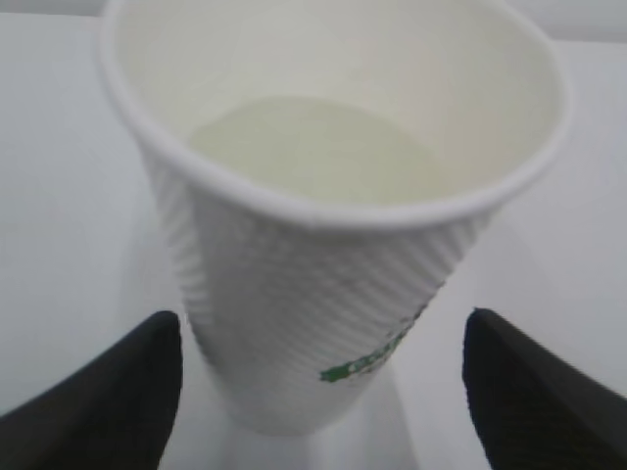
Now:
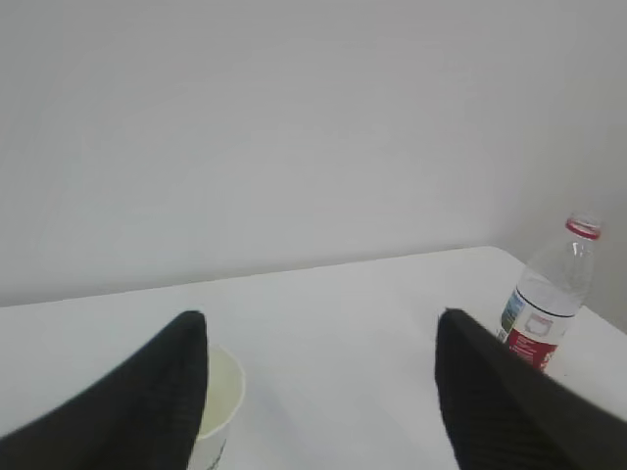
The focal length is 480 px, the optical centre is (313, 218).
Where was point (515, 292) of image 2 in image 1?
out of view
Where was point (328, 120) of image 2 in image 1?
out of view
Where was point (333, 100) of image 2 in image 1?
out of view
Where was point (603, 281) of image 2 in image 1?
out of view
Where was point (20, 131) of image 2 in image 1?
out of view
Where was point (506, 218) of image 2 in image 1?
out of view
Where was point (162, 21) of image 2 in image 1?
out of view
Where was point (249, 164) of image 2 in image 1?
out of view
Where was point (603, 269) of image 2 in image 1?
out of view
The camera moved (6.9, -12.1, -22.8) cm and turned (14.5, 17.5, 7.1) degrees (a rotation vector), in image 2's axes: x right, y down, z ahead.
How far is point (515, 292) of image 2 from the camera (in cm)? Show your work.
In image 1: out of view, so can't triangulate
Estimated depth ≈ 49.6 cm
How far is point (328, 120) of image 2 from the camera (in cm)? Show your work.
In image 1: out of view, so can't triangulate
Estimated depth ≈ 58.2 cm
